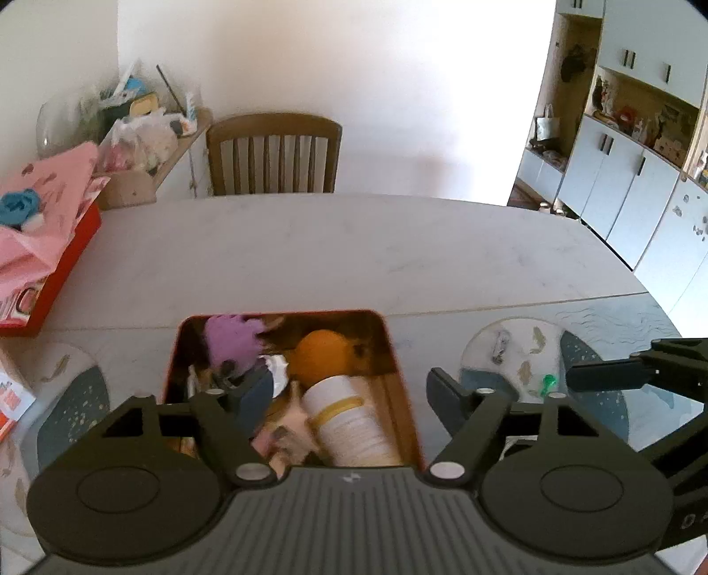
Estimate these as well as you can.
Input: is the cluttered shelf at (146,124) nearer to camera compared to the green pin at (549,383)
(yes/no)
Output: no
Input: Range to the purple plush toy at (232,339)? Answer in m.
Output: Roughly 0.241 m from the viewpoint.
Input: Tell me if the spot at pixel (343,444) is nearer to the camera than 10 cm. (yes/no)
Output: no
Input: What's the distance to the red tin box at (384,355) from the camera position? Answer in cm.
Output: It's 28.4 cm away.
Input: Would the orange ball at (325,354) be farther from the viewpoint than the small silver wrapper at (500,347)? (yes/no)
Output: no
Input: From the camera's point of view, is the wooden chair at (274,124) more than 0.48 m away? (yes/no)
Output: yes
